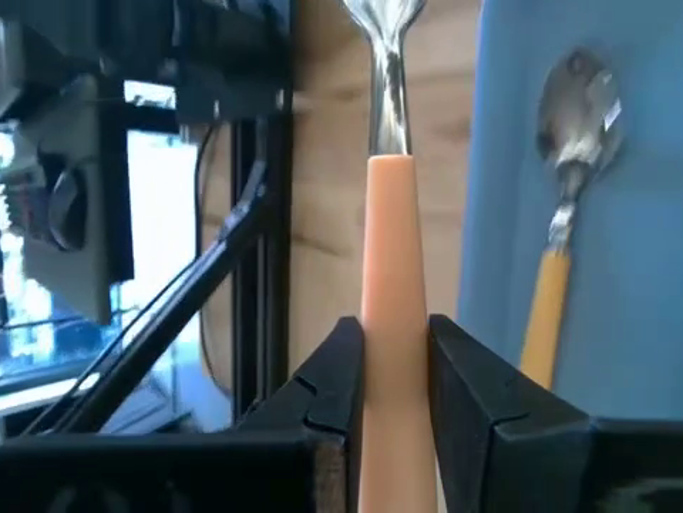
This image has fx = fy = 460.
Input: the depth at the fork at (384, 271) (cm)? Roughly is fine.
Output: 10cm
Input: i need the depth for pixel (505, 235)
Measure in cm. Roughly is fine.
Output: 26cm
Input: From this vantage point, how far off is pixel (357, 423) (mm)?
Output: 73mm
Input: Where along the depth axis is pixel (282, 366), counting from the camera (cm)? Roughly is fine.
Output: 44cm
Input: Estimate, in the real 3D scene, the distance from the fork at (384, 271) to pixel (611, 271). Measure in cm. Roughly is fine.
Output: 18cm
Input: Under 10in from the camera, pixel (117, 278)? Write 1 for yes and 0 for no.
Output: 0
